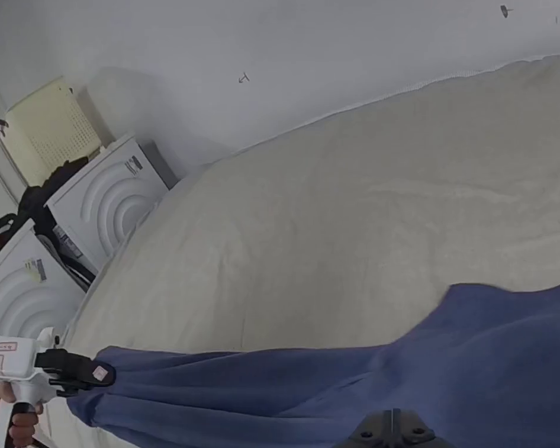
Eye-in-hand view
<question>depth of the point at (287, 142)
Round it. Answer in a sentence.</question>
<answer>The depth is 105 centimeters.</answer>
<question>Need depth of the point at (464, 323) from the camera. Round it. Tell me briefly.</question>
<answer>Approximately 25 centimeters.</answer>
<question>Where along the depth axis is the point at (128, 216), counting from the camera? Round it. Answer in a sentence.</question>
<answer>The depth is 143 centimeters.</answer>
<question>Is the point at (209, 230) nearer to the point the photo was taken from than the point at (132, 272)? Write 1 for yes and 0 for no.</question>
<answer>1</answer>
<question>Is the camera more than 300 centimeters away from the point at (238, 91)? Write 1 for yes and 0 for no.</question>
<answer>0</answer>
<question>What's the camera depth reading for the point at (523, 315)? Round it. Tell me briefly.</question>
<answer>Close to 22 centimeters.</answer>
